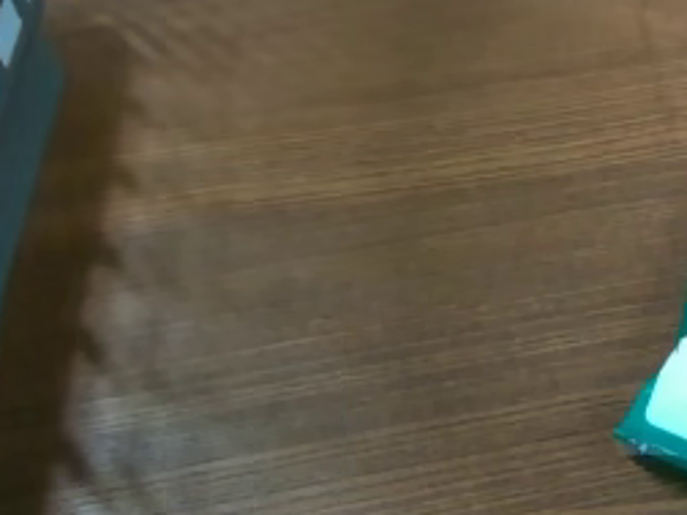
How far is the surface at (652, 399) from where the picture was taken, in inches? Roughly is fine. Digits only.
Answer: 9
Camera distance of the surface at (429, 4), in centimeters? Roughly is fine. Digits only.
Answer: 37
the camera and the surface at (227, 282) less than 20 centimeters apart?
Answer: nope
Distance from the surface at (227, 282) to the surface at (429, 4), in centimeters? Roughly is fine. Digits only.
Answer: 15
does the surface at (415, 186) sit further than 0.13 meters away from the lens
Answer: yep
